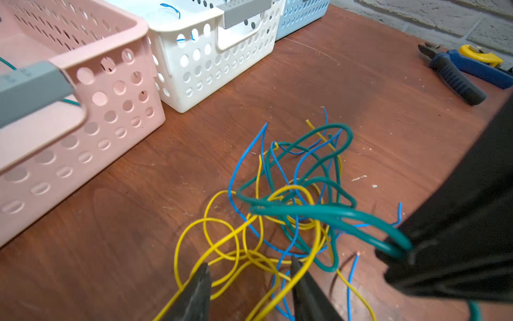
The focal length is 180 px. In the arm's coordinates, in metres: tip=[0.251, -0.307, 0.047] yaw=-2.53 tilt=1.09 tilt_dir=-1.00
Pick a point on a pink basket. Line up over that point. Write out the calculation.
Pink basket: at (65, 142)
Where the gripper would land: (248, 274)
Gap right in the picture ≈ -0.121 m
Gap up in the picture ≈ 0.063 m
Picture right, in the arm's axes = (cos(yaw), sin(yaw)) = (cos(-2.53), sin(-2.53)) = (-0.819, -0.574)
Picture up, in the arm's axes = (-sin(yaw), cos(yaw)) = (0.574, -0.819)
Move = gap right · picture right + gap up · picture up = -0.121 · (-0.819, -0.574) + 0.063 · (0.574, -0.819) = (0.135, 0.018) m
Goal = tip + move = (0.251, -0.307) + (0.135, 0.018) = (0.386, -0.289) m
Distance to move = √(0.135² + 0.018²) = 0.136 m
Lined up to begin with (within 0.02 m)? 0.136 ≥ 0.02, so no
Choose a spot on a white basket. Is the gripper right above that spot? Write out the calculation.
White basket: at (202, 54)
Where the gripper would land: (248, 274)
Gap right in the picture ≈ -0.049 m
Gap up in the picture ≈ 0.162 m
Picture right, in the arm's axes = (cos(yaw), sin(yaw)) = (cos(-2.53), sin(-2.53)) = (-0.819, -0.574)
Picture up, in the arm's axes = (-sin(yaw), cos(yaw)) = (0.574, -0.819)
Move = gap right · picture right + gap up · picture up = -0.049 · (-0.819, -0.574) + 0.162 · (0.574, -0.819) = (0.133, -0.105) m
Goal = tip + move = (0.251, -0.307) + (0.133, -0.105) = (0.384, -0.412) m
Distance to move = √(0.133² + (-0.105)²) = 0.169 m
Lined up (within 0.02 m)? 0.169 ≥ 0.02, so no
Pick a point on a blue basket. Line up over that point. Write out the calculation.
Blue basket: at (302, 12)
Where the gripper would land: (248, 274)
Gap right in the picture ≈ 0.086 m
Gap up in the picture ≈ 0.368 m
Picture right, in the arm's axes = (cos(yaw), sin(yaw)) = (cos(-2.53), sin(-2.53)) = (-0.819, -0.574)
Picture up, in the arm's axes = (-sin(yaw), cos(yaw)) = (0.574, -0.819)
Move = gap right · picture right + gap up · picture up = 0.086 · (-0.819, -0.574) + 0.368 · (0.574, -0.819) = (0.141, -0.351) m
Goal = tip + move = (0.251, -0.307) + (0.141, -0.351) = (0.392, -0.658) m
Distance to move = √(0.141² + (-0.351)²) = 0.378 m
Lined up to begin with (within 0.02 m)? 0.378 ≥ 0.02, so no
